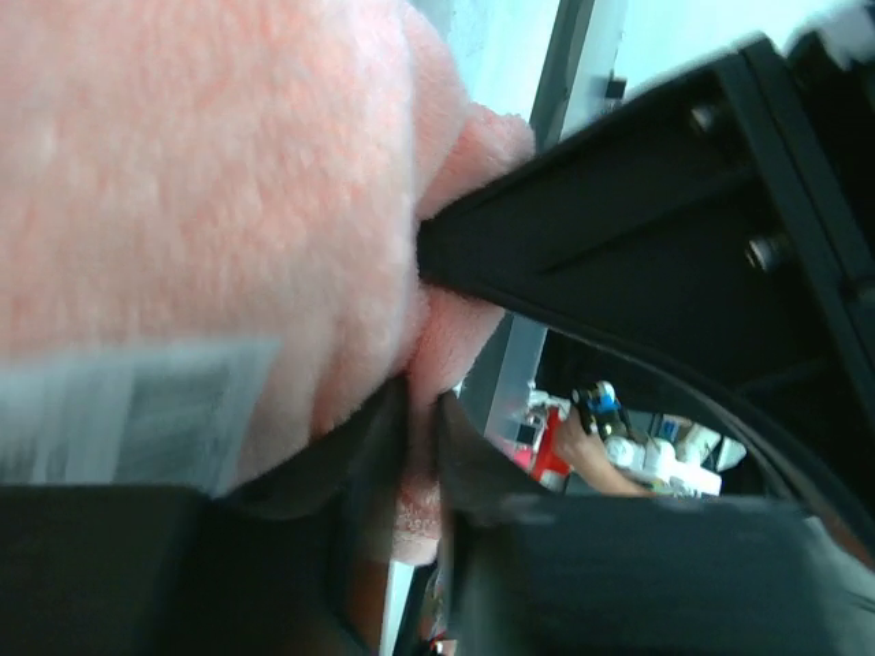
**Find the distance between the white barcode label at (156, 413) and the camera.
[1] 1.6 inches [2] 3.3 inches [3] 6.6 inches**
[2]

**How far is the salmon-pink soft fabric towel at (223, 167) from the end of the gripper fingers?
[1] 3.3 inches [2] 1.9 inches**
[1]

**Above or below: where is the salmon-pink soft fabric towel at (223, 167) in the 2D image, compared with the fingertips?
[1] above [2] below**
[1]

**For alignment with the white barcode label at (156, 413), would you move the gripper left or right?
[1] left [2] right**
[1]

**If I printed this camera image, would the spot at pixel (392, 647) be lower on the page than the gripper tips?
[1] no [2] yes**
[2]

